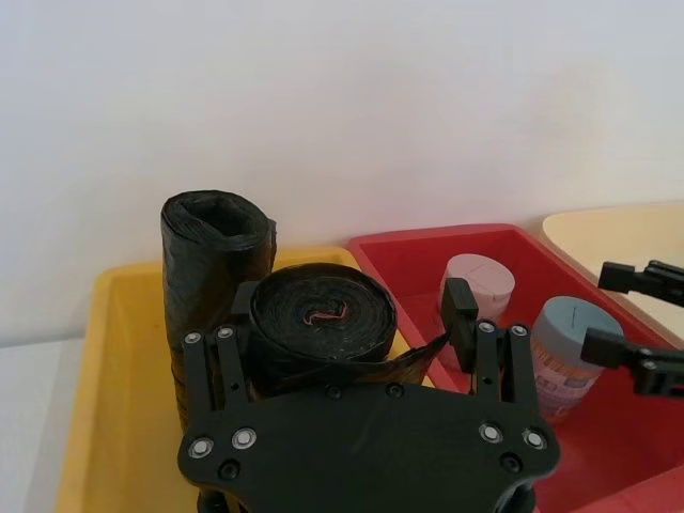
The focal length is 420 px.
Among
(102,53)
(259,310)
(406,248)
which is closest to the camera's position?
(259,310)

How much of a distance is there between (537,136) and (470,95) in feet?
0.299

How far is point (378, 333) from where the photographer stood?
15.3cm

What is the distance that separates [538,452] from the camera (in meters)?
0.105

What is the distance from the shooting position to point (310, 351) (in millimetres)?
146

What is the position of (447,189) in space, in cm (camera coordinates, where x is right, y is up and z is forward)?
(9.7, 6.3, 38.3)

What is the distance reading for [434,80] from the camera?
1.018ft

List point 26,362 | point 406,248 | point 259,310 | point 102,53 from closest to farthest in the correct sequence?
point 259,310 → point 102,53 → point 26,362 → point 406,248

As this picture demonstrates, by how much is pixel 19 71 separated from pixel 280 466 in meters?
0.258

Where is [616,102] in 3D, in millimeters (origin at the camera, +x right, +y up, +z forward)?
(260, 148, 394)

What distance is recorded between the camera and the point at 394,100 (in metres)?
0.311

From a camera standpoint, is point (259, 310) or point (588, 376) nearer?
point (259, 310)

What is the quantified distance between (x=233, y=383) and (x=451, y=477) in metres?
0.072

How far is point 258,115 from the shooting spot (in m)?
0.288

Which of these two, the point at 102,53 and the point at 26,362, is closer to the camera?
the point at 102,53

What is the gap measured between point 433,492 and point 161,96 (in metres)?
0.263

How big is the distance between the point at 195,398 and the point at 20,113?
0.722 feet

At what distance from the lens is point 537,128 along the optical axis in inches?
14.66

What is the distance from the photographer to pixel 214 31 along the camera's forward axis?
0.249 metres

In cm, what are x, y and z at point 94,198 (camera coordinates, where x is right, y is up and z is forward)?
(-16.8, 4.1, 28.5)

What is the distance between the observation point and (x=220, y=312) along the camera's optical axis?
0.186m

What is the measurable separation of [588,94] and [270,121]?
0.949 feet
